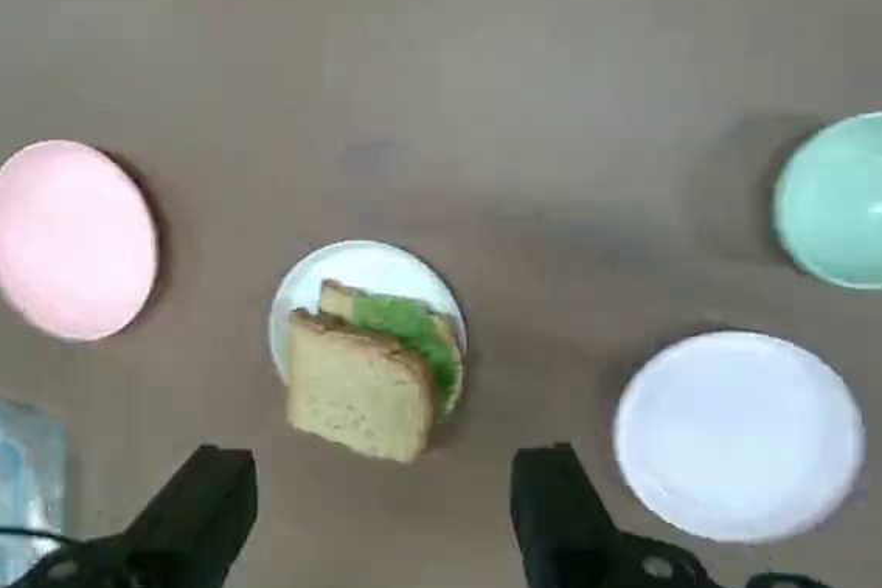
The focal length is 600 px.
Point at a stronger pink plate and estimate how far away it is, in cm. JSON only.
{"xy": [70, 245], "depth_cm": 61.7}
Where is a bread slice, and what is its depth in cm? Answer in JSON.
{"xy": [361, 393], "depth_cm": 49.4}
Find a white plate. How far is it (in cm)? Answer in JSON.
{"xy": [739, 436], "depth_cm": 49.4}
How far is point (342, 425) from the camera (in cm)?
51.2
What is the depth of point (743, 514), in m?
0.501
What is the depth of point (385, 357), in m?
0.476
